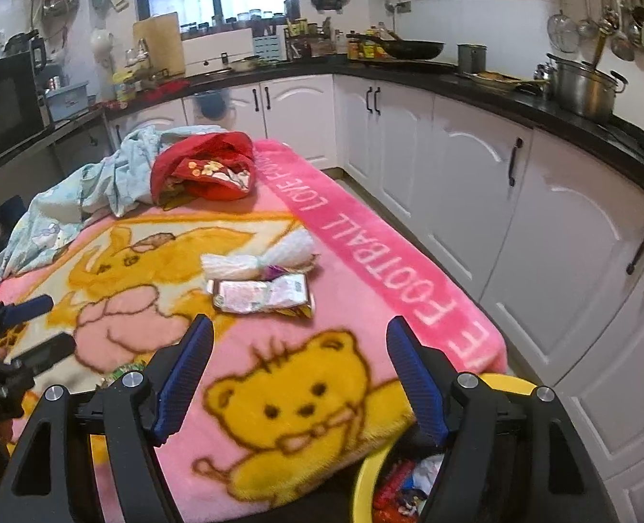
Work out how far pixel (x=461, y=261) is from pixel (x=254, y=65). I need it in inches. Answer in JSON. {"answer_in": 64.6}
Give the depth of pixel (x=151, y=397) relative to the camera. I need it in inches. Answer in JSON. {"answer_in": 2.7}
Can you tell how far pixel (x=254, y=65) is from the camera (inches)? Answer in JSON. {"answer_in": 60.1}
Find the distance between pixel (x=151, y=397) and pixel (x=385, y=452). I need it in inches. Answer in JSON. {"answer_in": 9.9}
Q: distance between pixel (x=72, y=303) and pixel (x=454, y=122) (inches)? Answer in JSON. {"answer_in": 40.0}
